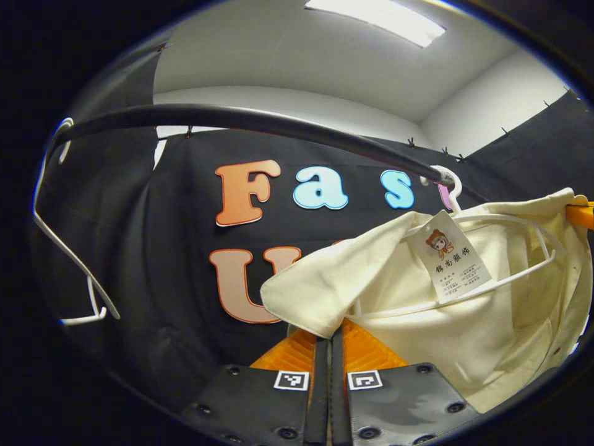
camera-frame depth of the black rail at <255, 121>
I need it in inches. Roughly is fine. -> ~4 inches
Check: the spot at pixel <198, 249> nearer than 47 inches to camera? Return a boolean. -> True
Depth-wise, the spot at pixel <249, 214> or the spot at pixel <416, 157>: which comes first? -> The spot at pixel <249, 214>
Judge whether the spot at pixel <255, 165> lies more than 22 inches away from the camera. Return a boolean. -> True
